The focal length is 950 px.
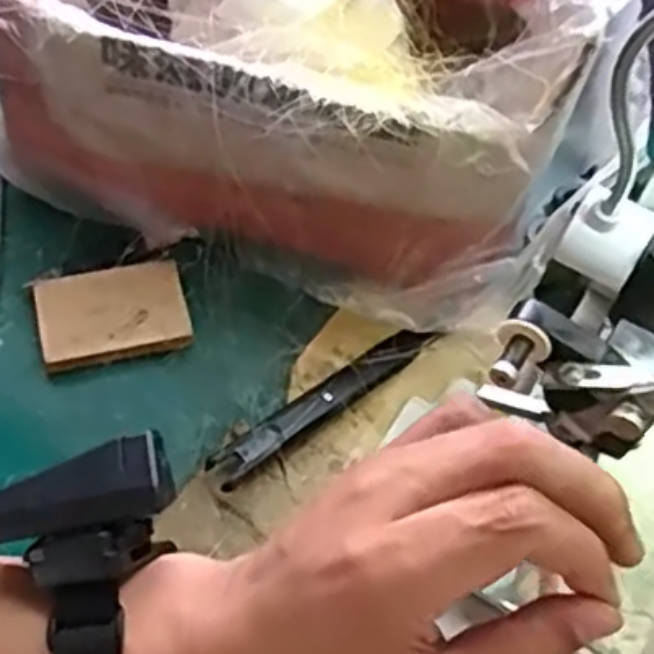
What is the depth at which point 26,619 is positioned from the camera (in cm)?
33.9

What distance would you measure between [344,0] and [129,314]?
197 millimetres

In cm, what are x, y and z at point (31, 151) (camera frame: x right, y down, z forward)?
(-14.9, -8.8, 46.8)

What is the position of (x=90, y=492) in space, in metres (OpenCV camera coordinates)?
(-0.085, 0.059, 0.338)

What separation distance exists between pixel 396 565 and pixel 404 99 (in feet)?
0.694

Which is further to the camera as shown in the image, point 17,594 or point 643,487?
point 643,487

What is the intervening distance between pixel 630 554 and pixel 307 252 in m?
0.212

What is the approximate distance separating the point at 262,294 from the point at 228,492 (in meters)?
0.105

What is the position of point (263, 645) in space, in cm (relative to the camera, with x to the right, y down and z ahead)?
(-2.1, 10.2, 30.9)

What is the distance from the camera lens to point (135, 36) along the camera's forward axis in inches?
16.29

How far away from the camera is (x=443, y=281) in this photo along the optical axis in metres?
0.450

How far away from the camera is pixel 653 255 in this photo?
0.399 m

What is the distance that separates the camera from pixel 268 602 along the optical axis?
314 mm

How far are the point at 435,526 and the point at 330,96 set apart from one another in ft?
0.675

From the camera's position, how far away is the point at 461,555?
0.284 m

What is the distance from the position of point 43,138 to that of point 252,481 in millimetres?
196

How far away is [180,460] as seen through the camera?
44.1cm

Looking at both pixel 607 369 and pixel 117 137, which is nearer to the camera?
pixel 607 369

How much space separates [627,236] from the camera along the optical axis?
412 mm

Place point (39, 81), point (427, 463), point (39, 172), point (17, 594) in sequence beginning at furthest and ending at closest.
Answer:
point (39, 172), point (39, 81), point (17, 594), point (427, 463)

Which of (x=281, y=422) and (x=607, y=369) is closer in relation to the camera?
(x=607, y=369)

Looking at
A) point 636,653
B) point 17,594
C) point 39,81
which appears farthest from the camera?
point 39,81

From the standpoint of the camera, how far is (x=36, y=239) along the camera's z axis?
1.635 ft
